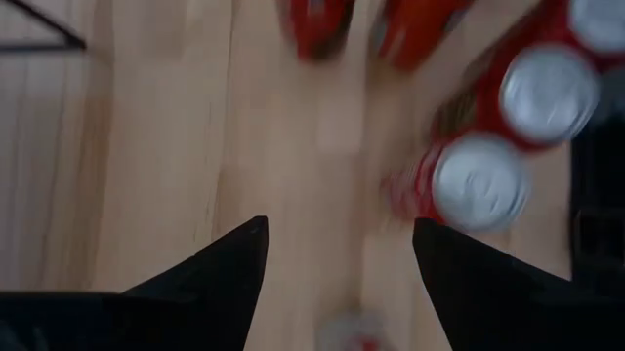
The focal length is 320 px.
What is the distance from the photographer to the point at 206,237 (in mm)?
298

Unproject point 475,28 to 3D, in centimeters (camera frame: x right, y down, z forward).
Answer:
(16.0, -14.9, 31.2)

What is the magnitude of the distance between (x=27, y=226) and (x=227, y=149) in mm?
204

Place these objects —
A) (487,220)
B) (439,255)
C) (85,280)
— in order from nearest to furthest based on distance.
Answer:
1. (439,255)
2. (487,220)
3. (85,280)

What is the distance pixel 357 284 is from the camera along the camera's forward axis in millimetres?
295

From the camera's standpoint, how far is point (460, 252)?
0.257ft

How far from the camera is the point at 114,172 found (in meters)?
0.30

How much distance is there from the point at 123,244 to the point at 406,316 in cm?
27.5

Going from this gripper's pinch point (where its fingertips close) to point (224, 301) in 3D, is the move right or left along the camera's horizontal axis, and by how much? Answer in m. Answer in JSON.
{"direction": "left", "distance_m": 0.029}

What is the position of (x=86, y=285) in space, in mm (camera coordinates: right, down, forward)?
(-216, 101, 295)

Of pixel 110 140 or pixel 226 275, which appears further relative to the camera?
pixel 110 140

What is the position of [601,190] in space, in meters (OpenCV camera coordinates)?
(0.270, 0.012, 0.295)

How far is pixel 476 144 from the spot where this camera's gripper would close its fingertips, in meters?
0.12

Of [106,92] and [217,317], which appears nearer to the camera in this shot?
[217,317]

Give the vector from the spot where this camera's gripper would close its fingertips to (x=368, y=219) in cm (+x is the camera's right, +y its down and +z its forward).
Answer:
(4.1, 2.0, 19.0)

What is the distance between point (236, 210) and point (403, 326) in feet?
0.62

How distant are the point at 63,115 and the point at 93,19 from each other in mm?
101

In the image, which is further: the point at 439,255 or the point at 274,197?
the point at 274,197

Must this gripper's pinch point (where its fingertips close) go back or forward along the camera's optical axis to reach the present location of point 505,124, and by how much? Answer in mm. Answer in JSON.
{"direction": "forward", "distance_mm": 75}

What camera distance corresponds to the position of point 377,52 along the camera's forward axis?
305 millimetres

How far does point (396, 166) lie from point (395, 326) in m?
0.15

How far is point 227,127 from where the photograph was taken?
0.31 meters

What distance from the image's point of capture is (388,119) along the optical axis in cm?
30.6

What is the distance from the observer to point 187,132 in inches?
12.04

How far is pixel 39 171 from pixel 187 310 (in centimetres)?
35.3

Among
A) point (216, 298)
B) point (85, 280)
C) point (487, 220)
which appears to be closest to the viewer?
point (216, 298)

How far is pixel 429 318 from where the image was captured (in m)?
0.29
